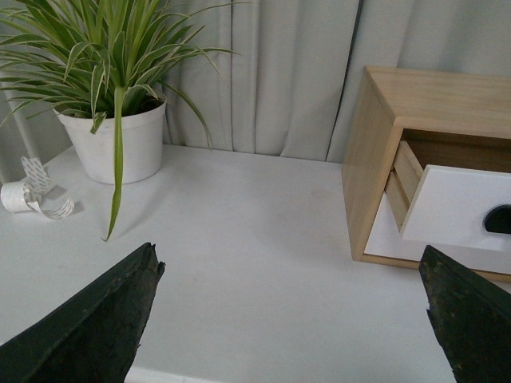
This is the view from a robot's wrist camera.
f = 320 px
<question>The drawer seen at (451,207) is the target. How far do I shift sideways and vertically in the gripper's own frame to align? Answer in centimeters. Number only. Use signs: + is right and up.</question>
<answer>(16.2, -7.8)</answer>
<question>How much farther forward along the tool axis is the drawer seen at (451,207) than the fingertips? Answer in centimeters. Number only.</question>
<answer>15.6</answer>
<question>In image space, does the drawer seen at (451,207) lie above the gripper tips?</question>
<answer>yes</answer>
